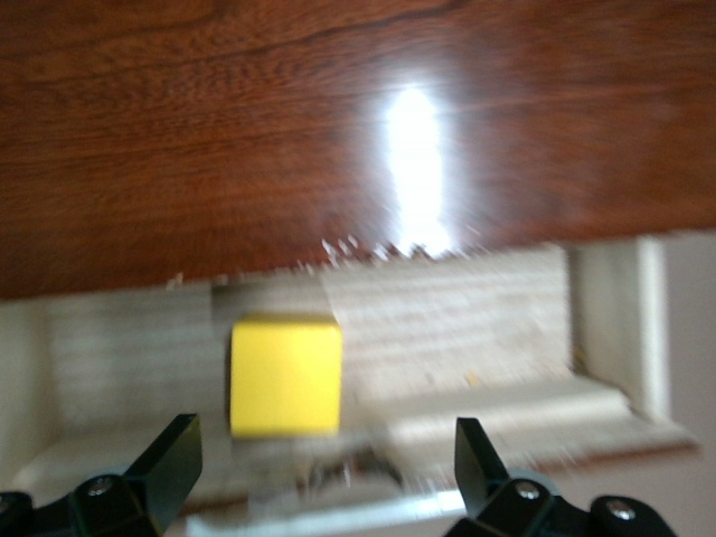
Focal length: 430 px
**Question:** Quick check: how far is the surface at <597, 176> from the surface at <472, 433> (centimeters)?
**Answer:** Roughly 11.2 centimetres.

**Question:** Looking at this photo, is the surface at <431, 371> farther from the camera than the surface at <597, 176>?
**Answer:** Yes.

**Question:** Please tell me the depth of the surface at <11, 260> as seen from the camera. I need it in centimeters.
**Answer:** Roughly 14.6 centimetres.

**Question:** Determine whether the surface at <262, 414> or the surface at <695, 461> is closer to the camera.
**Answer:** The surface at <262, 414>.

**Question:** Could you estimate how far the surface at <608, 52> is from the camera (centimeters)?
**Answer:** Roughly 16.8 centimetres.

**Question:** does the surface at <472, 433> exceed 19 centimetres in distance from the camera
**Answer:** No.

